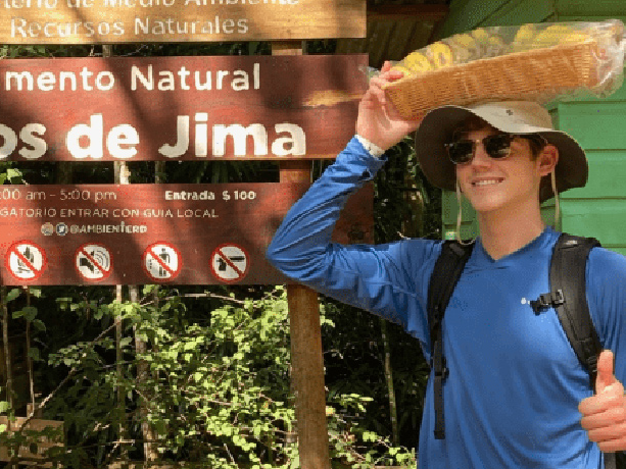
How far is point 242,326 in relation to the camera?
4565 millimetres

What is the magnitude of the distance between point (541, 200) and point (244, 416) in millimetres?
2996

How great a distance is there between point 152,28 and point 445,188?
1.75 m

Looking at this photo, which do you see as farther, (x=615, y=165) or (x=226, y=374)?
(x=226, y=374)

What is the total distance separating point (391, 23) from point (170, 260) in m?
2.53

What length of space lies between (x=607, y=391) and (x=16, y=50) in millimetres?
4902

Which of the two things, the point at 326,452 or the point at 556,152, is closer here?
the point at 556,152

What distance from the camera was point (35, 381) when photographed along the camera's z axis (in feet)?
21.1

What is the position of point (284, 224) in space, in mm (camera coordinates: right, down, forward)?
(-85, -29, 2088)

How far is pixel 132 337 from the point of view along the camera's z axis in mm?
5509

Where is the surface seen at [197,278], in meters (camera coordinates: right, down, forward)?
(-0.52, 0.20, 3.16)

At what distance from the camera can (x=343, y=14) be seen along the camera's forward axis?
3.22 m

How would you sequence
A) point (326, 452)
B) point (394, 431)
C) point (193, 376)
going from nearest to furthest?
point (326, 452), point (193, 376), point (394, 431)

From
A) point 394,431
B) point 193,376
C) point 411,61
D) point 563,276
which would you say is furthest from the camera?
point 394,431

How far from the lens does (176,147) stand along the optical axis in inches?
126

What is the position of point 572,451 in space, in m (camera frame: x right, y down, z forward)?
(0.61, 0.51, 1.65)

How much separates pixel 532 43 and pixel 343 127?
144 centimetres

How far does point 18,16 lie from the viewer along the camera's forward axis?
3.26 meters

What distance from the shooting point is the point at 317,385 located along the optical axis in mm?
3115

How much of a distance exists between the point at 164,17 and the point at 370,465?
300 centimetres

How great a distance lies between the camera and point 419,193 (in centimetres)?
653

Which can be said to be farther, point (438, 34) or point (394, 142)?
point (438, 34)

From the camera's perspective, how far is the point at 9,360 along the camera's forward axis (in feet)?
17.1
